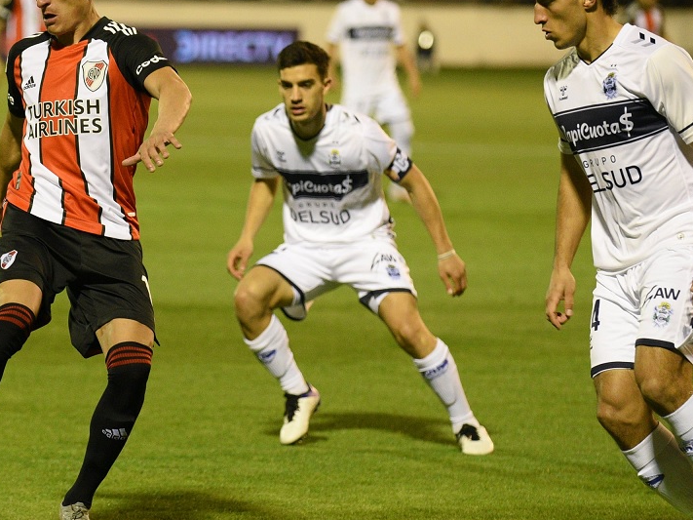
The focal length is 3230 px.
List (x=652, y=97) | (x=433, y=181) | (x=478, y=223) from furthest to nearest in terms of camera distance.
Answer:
(x=433, y=181) → (x=478, y=223) → (x=652, y=97)

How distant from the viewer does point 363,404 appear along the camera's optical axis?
50.3 feet

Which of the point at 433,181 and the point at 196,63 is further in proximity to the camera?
the point at 196,63

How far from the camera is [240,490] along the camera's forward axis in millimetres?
12081

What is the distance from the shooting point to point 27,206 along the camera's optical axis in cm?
1055

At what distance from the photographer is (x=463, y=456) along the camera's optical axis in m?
13.4

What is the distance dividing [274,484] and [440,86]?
57.5m

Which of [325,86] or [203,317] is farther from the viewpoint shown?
[203,317]

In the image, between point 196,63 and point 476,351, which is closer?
point 476,351

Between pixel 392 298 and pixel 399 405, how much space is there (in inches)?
65.4

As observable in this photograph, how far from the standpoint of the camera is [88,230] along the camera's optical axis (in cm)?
1043

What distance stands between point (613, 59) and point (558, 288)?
102cm

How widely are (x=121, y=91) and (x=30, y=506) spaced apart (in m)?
1.78

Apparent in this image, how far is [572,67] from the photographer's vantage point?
9.90 m

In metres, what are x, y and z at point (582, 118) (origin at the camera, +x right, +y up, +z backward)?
(0.72, 0.43, -9.82)

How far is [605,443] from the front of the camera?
13.8 m

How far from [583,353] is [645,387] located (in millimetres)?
8536

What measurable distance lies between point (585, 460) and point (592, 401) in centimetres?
221

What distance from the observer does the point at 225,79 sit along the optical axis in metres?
69.4

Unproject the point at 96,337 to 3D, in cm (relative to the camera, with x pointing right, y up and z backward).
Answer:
(-81, -25, -1045)

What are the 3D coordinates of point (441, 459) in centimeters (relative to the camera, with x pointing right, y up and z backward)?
(39, -82, -1325)

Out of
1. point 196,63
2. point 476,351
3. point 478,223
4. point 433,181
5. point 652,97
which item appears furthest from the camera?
point 196,63

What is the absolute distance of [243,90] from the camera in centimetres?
6290
